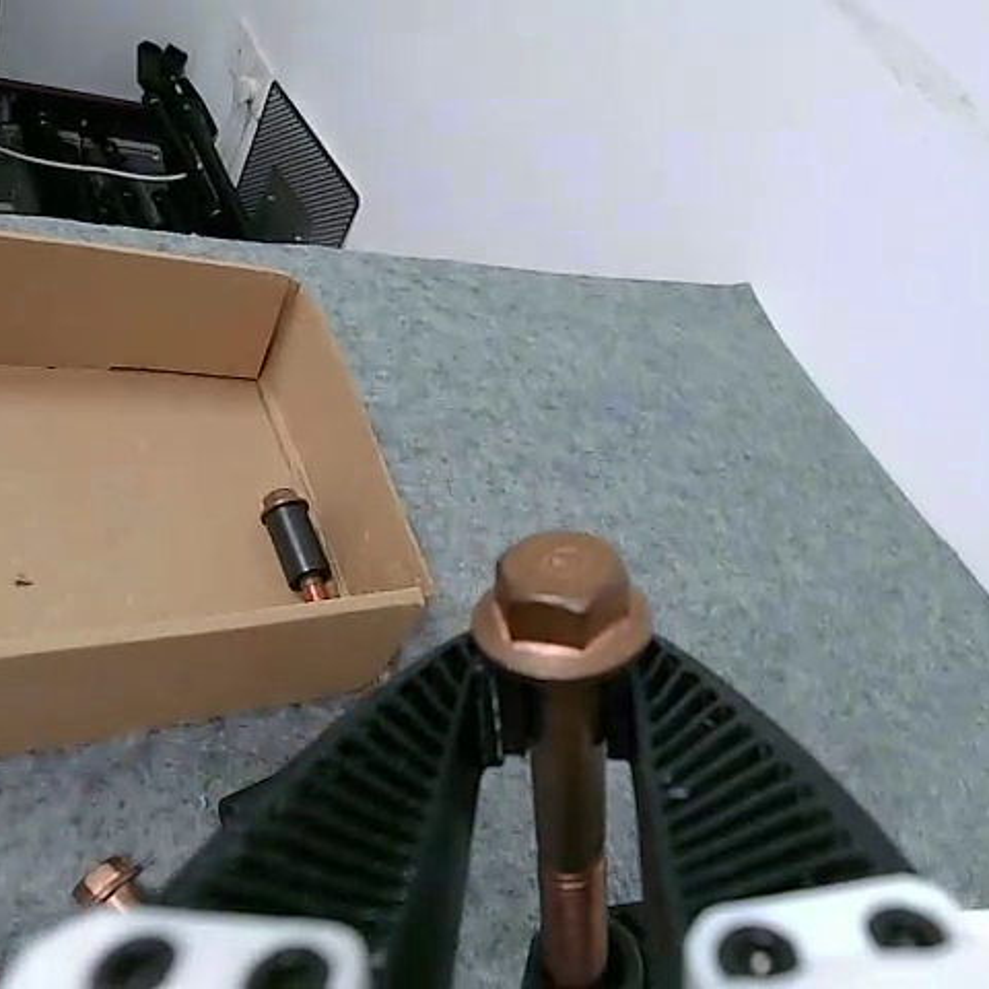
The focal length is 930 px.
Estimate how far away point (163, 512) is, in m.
0.422
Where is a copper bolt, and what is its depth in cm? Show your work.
Position in the image: (108, 884)
Edge pixels: (83, 878), (138, 887)
Size in pixels = √((138 − 83)² + (887 − 878)²) = 56 px
Actual size ≈ 1.7 cm
Depth = focal length × actual size / size in pixels = 930 × 1.7 / 56 = 28.2 cm
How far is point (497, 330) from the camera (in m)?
0.649
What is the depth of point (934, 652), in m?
0.582
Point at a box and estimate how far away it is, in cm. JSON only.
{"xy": [145, 392], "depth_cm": 46.3}
